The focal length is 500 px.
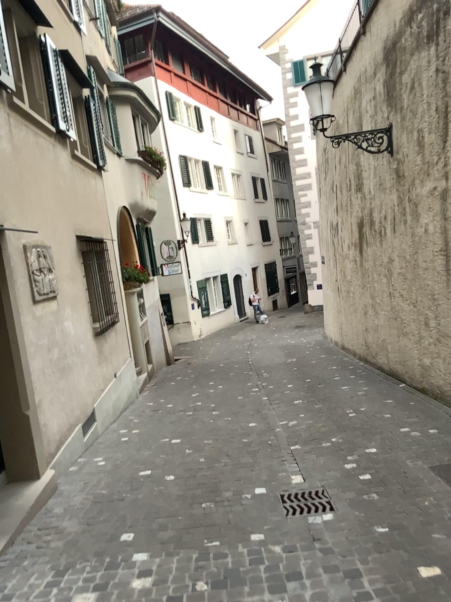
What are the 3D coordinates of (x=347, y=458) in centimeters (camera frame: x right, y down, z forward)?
(110, 144, 453)

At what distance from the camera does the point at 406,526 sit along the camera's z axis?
317 cm

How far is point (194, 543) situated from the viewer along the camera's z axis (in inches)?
131

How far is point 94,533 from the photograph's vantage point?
3.67 metres

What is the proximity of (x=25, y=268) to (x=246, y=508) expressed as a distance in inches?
119

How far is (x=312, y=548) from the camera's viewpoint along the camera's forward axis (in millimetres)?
3084

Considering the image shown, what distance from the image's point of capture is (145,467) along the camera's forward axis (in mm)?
4973

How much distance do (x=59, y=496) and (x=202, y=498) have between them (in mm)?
1391

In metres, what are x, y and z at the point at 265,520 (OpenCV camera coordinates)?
(0.28, 1.57, 3.57)

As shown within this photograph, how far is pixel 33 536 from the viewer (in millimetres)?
3736

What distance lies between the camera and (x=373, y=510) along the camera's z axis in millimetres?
3473

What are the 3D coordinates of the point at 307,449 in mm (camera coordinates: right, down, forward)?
(804, 1481, 4941)

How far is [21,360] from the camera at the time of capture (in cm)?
455

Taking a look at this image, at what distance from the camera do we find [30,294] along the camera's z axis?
4930 mm
